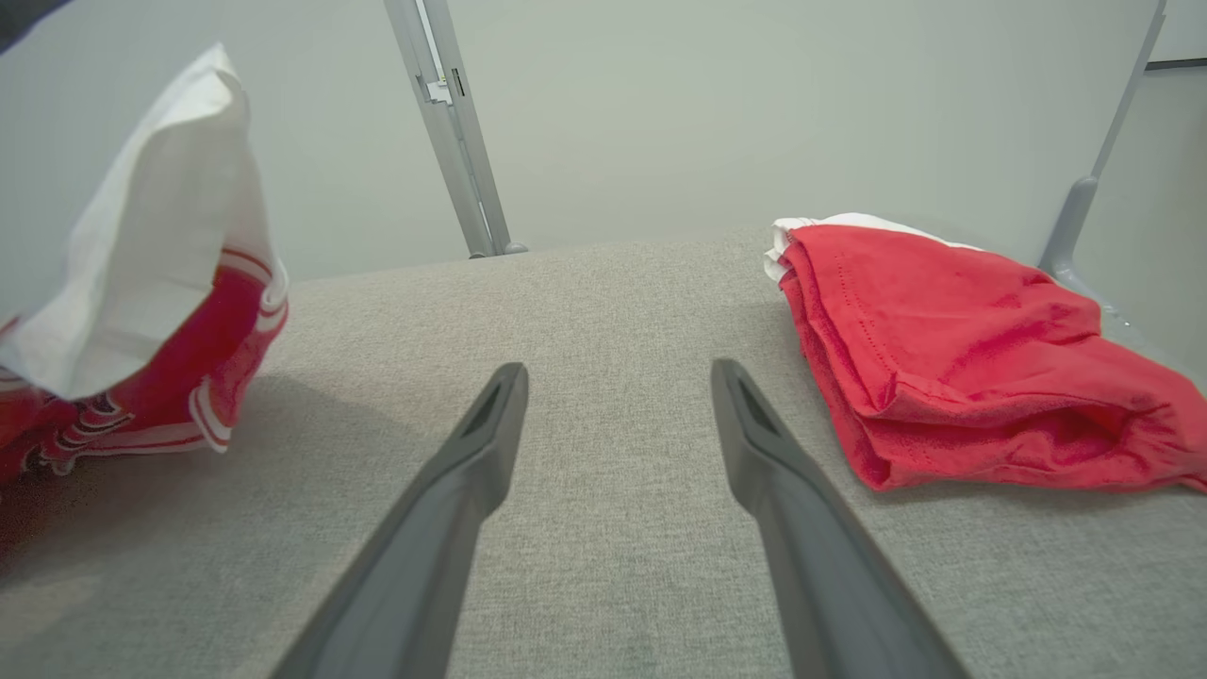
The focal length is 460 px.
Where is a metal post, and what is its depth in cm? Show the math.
Pixel: (454, 122)
Endpoints: (428, 133), (476, 118)
Apparent size = √((476 − 428)² + (133 − 118)²) = 50 px
Physical size ≈ 7.4 cm
Depth = focal length × physical size ÷ apparent size = 460 × 7.4 ÷ 50 = 68.1 cm
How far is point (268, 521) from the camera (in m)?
0.215
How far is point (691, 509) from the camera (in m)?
0.197
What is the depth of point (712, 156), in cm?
70.2
